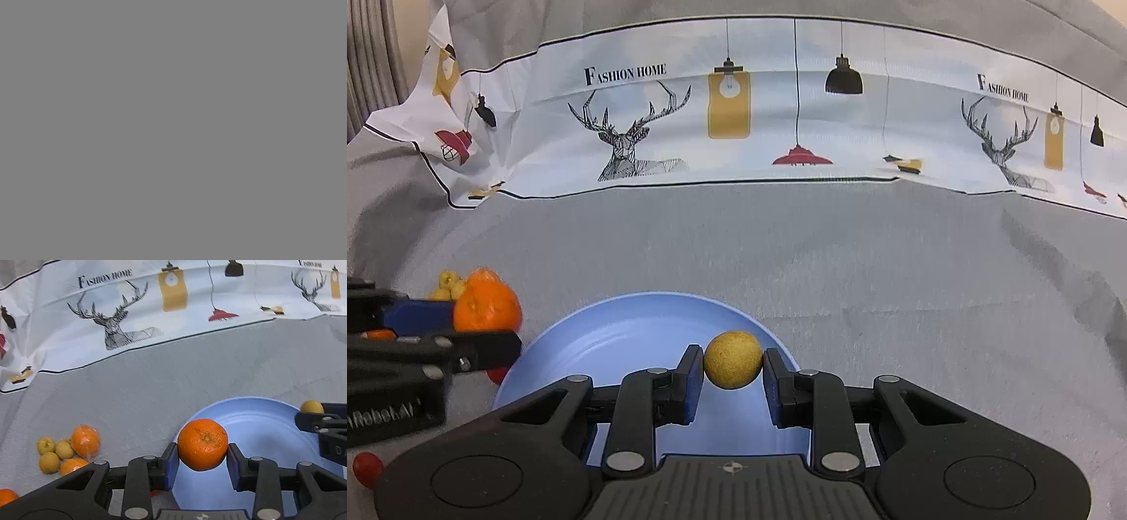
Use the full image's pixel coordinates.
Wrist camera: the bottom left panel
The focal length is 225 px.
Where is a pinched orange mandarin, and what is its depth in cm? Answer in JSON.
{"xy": [202, 444], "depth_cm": 14.0}
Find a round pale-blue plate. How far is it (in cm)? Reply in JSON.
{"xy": [270, 415], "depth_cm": 29.2}
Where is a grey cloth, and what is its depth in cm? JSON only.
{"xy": [150, 397], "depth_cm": 32.6}
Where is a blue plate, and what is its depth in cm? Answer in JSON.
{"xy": [259, 425], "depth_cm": 28.6}
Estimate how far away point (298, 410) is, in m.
0.281
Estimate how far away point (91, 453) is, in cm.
23.6
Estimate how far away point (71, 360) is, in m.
0.385
